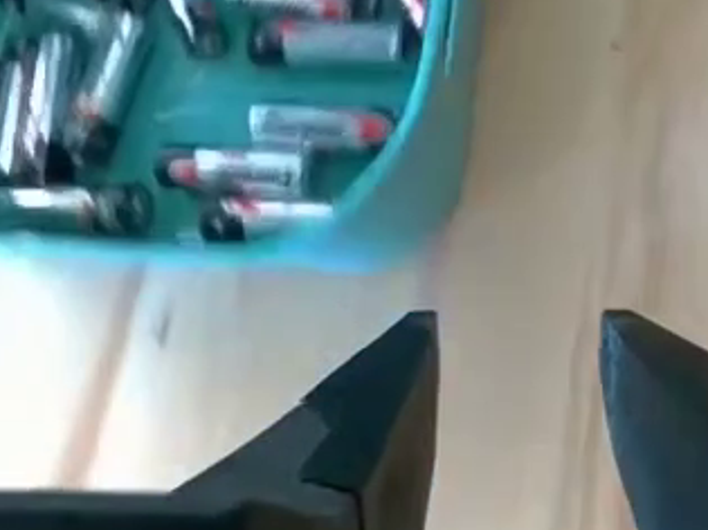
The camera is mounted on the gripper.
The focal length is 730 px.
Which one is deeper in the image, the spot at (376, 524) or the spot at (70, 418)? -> the spot at (70, 418)
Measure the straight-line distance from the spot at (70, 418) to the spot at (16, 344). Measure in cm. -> about 3.3 cm
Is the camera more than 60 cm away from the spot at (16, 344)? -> no
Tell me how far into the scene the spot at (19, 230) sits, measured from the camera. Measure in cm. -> about 25.8 cm
